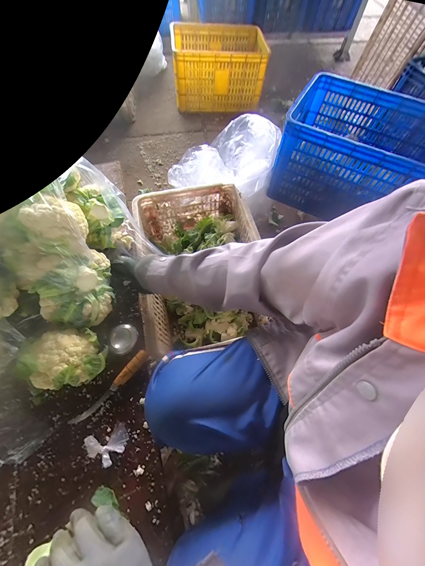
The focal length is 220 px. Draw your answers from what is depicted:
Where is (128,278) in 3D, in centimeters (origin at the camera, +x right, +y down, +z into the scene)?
(-21.8, -1.2, 56.8)

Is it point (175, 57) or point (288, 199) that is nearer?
point (288, 199)

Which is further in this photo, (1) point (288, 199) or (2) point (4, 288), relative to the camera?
(1) point (288, 199)

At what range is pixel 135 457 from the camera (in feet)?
1.40

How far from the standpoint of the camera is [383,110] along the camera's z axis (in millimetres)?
939

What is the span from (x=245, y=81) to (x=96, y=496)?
1.92m

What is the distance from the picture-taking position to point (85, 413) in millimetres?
451

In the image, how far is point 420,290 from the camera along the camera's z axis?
131 millimetres

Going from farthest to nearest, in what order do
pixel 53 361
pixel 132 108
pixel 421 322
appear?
1. pixel 132 108
2. pixel 53 361
3. pixel 421 322

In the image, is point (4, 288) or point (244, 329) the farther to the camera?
point (244, 329)

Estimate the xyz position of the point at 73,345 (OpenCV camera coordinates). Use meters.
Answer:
(-0.272, 0.122, 0.430)

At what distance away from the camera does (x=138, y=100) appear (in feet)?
4.48

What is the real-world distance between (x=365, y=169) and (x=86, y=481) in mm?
1060

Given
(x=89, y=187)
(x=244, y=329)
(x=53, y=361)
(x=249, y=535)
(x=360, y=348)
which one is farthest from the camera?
(x=244, y=329)

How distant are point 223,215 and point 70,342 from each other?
25.95 inches

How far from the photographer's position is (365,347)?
153 mm

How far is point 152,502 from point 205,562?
0.15 meters

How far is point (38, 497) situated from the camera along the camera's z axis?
403 mm

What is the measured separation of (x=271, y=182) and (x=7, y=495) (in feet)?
3.65

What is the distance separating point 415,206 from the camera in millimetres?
144

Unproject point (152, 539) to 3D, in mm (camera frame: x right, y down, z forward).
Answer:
(-103, 440, 377)

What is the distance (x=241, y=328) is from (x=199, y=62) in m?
1.46

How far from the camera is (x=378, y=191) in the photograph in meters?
0.73
